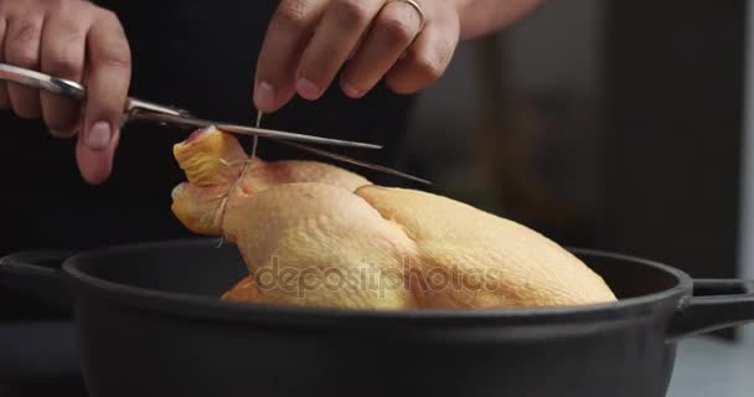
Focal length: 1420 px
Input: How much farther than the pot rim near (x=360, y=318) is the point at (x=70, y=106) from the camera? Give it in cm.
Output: Approx. 28.4 cm.
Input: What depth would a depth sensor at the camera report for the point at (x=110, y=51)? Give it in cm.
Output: Approx. 89.3 cm.
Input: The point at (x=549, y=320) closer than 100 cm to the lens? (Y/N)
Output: Y.
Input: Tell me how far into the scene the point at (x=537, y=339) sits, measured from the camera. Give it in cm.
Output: Approx. 62.5 cm.
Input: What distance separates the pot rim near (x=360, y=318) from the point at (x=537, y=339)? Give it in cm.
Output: Approx. 8.0 cm.
